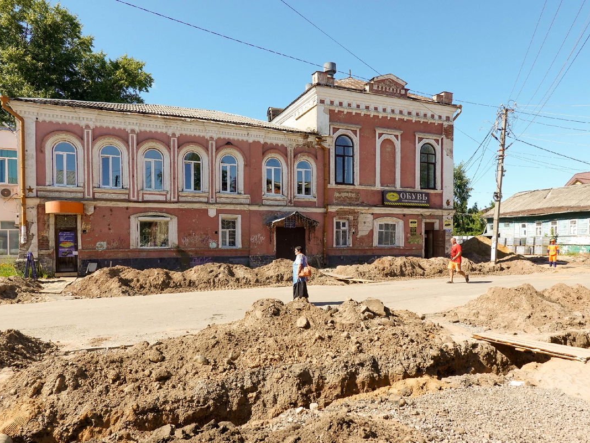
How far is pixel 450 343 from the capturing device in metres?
6.41

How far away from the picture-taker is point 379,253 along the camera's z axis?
881 inches

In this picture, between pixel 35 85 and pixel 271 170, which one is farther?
pixel 35 85

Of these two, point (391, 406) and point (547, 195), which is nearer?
point (391, 406)

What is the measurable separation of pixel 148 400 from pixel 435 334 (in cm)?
493

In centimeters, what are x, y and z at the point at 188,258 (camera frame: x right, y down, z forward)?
(-515, 180, 1878)

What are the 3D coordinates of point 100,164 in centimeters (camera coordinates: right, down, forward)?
(-881, -261, 1777)

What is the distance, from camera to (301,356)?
18.8 feet

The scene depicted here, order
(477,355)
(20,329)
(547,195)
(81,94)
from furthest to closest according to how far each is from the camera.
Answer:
1. (547,195)
2. (81,94)
3. (20,329)
4. (477,355)

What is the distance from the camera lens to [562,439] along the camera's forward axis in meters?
3.97

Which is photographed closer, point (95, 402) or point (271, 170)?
point (95, 402)

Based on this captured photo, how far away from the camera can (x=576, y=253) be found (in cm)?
2958

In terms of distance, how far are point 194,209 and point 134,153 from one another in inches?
148

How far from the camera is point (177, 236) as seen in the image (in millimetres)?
18652

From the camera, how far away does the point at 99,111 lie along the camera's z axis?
1743 centimetres

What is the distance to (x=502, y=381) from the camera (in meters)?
5.56

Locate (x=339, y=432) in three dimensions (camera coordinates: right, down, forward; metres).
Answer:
(0.43, 2.06, 3.73)

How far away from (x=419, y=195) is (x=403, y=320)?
1697 cm

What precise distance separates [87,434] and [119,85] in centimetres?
3086

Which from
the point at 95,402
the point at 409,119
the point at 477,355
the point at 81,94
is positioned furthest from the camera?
the point at 81,94

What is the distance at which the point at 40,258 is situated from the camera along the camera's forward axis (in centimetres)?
1652

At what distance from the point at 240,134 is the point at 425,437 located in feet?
58.7

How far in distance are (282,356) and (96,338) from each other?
3.81 m
